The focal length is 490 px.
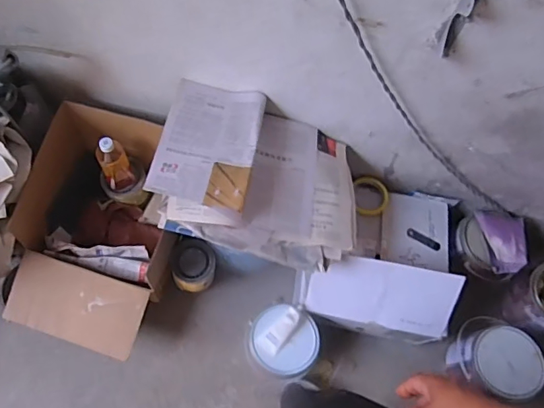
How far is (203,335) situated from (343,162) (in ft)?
1.899

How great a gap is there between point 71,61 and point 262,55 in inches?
17.48

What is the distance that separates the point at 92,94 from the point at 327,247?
665 millimetres

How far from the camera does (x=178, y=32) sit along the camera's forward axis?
0.936 metres

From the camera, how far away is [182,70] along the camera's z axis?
103.4cm

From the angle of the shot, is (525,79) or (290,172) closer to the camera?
(525,79)

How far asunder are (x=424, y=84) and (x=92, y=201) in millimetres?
900

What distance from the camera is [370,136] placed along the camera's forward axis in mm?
1135

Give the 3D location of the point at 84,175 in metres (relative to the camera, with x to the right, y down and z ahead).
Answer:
(-0.527, -0.081, 1.323)

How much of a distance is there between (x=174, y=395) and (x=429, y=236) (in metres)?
0.749

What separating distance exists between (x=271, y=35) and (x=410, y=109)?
33.5 centimetres

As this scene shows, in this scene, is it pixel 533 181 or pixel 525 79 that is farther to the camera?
pixel 533 181

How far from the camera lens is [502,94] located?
3.054 ft

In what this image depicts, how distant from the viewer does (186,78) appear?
1041mm

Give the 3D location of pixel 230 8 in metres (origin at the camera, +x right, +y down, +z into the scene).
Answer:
(-0.076, -0.351, 0.868)

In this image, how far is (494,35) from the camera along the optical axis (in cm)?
80.9

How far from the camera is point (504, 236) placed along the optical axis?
49.76 inches

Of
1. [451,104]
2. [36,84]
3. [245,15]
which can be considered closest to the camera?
[245,15]

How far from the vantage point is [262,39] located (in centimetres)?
92.8

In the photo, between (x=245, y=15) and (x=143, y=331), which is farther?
(x=143, y=331)

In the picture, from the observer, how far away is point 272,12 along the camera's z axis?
2.823 feet

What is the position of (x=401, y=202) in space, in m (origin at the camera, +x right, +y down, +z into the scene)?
(0.324, -0.006, 1.285)

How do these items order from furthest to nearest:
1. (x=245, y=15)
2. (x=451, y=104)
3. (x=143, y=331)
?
1. (x=143, y=331)
2. (x=451, y=104)
3. (x=245, y=15)
